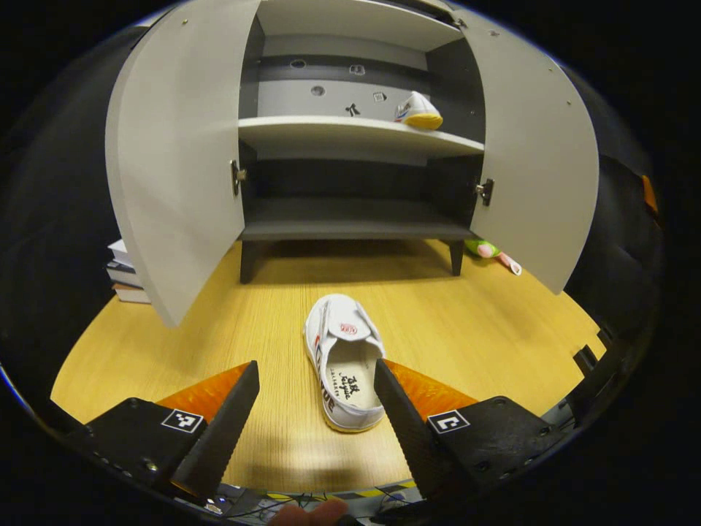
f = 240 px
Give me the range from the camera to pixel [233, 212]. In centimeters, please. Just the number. 30.2
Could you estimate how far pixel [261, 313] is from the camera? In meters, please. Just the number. 0.353
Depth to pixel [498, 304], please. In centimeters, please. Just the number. 40.4
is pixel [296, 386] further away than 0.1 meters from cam Yes
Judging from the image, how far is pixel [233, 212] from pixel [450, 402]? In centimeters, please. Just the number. 34.8
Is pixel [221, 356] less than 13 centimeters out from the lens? No
